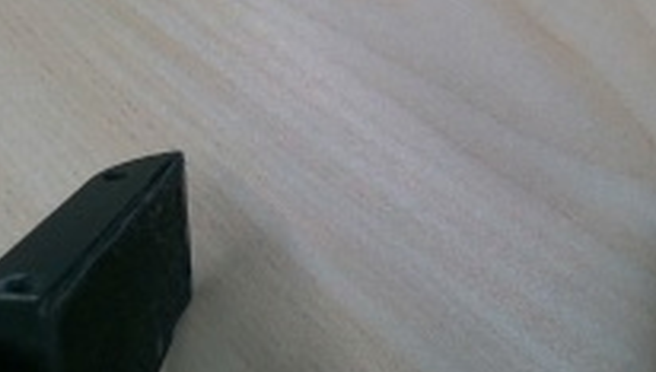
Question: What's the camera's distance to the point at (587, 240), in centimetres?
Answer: 10.7 centimetres from the camera.

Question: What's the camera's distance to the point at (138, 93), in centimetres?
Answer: 12.4 centimetres from the camera.

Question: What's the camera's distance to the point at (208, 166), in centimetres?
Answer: 11.7 centimetres from the camera.

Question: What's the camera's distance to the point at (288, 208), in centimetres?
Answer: 11.3 centimetres from the camera.

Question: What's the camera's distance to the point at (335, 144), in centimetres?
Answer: 11.7 centimetres from the camera.

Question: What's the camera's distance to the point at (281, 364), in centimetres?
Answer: 10.2 centimetres from the camera.

